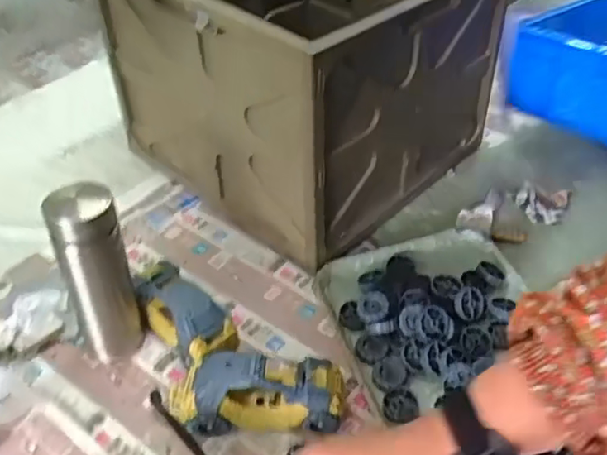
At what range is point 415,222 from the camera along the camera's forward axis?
0.867m

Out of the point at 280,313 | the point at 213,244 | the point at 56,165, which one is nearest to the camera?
the point at 280,313

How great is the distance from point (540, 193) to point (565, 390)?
57.4 centimetres

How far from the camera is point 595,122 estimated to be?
82.1cm

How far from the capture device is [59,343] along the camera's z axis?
2.392ft

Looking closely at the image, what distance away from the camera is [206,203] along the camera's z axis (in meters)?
0.894

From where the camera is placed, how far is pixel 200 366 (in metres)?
0.643

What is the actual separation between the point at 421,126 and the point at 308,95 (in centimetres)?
28.6

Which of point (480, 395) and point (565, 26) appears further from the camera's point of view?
point (565, 26)

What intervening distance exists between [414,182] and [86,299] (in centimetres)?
46.7

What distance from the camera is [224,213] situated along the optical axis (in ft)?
2.872

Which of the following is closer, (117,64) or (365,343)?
(365,343)

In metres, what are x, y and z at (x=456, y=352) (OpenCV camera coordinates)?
(0.178, 0.144, 0.675)

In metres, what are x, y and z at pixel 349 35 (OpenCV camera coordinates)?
(0.049, -0.202, 0.609)

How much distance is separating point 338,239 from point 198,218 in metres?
0.222

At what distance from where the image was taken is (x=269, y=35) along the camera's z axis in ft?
1.954

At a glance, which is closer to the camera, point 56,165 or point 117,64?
point 117,64

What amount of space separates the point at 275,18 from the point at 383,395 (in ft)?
2.278

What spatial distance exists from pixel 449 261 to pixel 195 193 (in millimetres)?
388

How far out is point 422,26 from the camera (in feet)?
2.260

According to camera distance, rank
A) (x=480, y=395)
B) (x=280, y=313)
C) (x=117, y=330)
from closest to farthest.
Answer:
(x=480, y=395) → (x=117, y=330) → (x=280, y=313)

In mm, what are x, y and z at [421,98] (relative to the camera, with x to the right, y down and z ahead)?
(164, -180, 795)

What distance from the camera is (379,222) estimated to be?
2.844 feet
